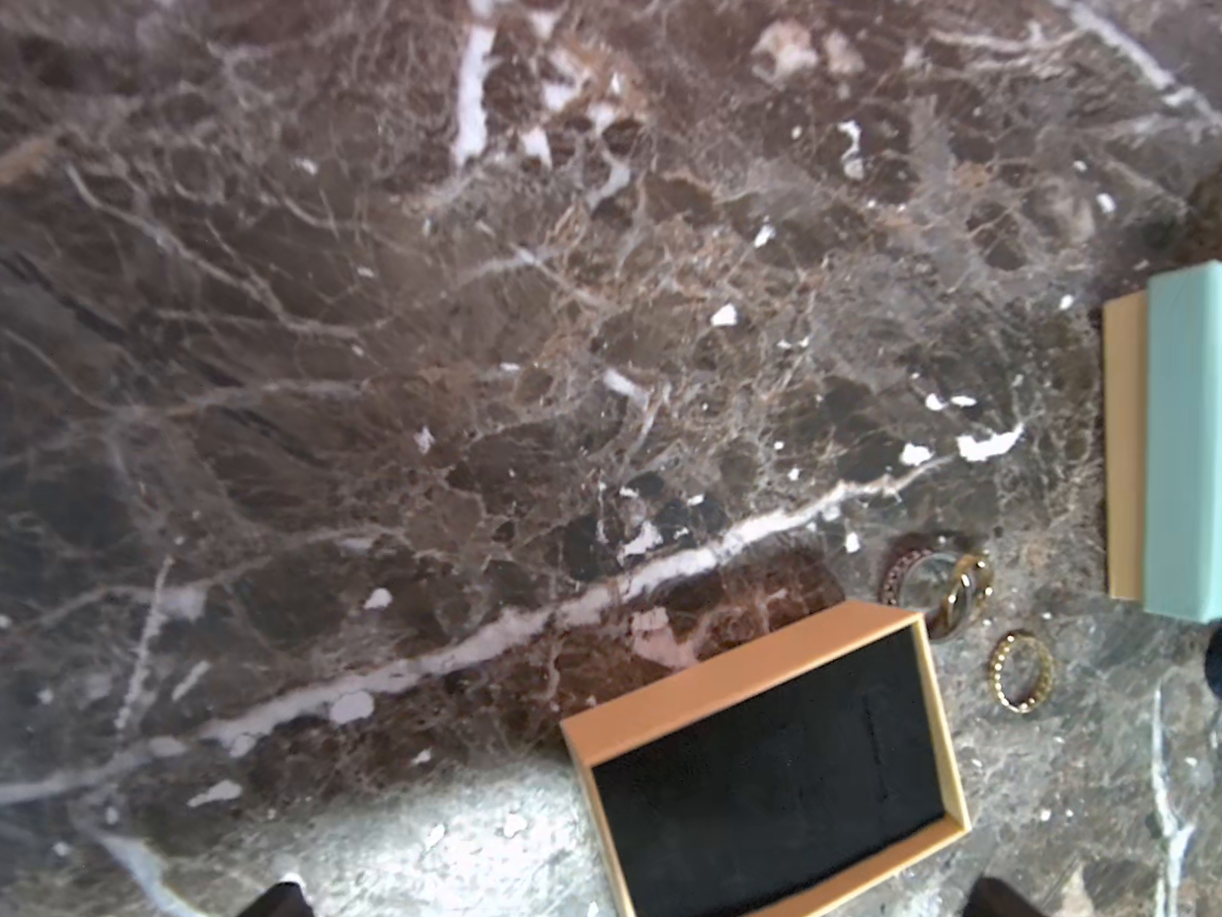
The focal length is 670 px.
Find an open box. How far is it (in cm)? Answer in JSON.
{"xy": [768, 785], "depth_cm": 13.7}
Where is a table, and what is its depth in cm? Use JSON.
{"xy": [213, 373], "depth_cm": 12.4}
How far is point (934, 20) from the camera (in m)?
0.164
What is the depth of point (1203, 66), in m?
0.190
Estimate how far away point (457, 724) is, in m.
0.139
